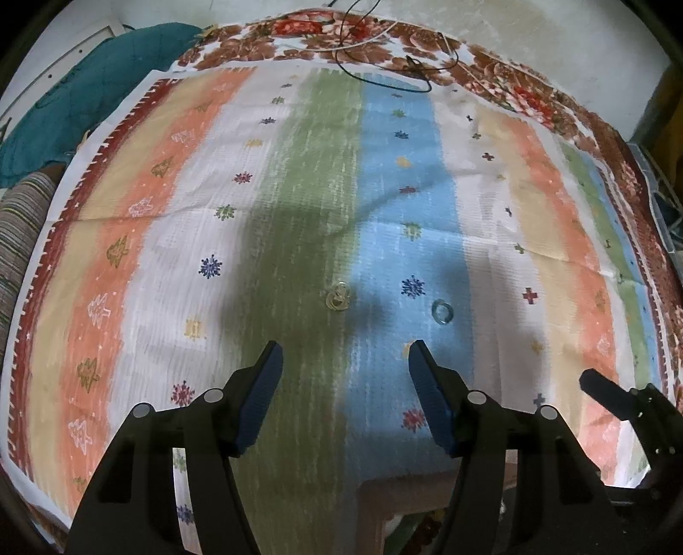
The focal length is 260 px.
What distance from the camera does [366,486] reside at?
16.0 centimetres

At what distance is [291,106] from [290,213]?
0.21 metres

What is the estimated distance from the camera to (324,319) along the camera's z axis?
213 mm

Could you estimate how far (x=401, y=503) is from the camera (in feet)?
0.51

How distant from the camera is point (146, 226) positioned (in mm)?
222

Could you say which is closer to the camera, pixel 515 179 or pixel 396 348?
pixel 396 348

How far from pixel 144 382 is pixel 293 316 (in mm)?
150

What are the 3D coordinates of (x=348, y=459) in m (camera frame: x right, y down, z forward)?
(0.002, 0.136, 0.168)

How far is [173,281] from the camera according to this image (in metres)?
0.20

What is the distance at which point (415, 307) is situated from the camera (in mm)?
227

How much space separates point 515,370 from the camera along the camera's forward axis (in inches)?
8.19

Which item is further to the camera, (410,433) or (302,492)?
(410,433)

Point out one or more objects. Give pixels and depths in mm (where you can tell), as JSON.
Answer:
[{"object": "striped cloth", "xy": [141, 265], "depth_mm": 205}, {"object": "teal cushion", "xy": [86, 107]}, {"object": "pale blue ring", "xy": [443, 312]}, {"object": "striped bolster", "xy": [21, 222]}, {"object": "floral sheet", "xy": [504, 77]}]

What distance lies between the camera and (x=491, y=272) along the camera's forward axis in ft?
0.81

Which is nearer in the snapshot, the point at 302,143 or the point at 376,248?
the point at 376,248

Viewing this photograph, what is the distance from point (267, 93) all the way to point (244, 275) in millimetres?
330

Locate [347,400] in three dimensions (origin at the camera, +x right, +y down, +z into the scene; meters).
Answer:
(0.001, 0.091, 0.188)

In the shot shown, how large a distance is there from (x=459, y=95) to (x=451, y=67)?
161 mm
